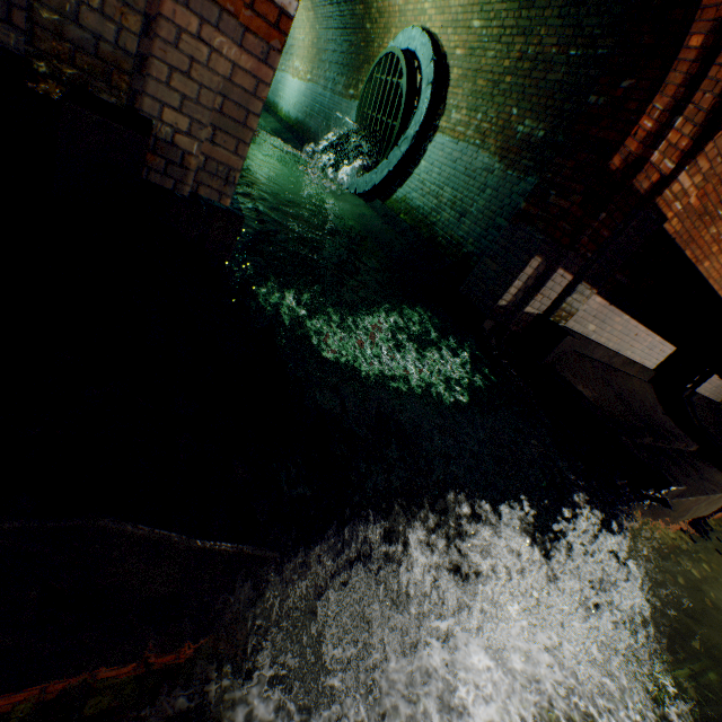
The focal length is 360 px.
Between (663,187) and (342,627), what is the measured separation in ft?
16.6

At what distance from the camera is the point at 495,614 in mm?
3033

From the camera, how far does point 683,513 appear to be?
493cm

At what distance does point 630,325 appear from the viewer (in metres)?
5.81

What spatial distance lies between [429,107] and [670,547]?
12.2m

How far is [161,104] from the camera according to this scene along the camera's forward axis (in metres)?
2.08

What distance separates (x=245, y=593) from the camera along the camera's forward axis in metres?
1.35

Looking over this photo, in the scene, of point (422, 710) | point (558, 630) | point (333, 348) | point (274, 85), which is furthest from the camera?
point (274, 85)

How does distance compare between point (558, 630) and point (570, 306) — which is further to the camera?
point (558, 630)

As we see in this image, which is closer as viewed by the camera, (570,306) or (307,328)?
(307,328)

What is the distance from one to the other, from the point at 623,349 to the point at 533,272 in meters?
3.28

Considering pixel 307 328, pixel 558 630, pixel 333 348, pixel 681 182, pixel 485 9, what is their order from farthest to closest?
pixel 558 630 > pixel 485 9 > pixel 681 182 > pixel 333 348 > pixel 307 328

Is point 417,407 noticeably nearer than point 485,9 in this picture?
Yes

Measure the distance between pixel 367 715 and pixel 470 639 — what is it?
2.28 meters

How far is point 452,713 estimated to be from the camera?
18.3 feet

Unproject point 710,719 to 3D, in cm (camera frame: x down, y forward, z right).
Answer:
(589, 594, 574)

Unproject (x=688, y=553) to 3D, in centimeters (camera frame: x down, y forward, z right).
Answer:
(528, 991, 900)

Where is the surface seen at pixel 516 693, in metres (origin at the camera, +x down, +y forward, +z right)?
(5.91, 6.42, 2.76)

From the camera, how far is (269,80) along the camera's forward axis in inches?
90.7

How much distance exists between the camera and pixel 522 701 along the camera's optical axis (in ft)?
21.0

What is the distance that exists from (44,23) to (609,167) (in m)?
4.53

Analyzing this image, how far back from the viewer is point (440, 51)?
7043 millimetres

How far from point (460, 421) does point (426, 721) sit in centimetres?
510
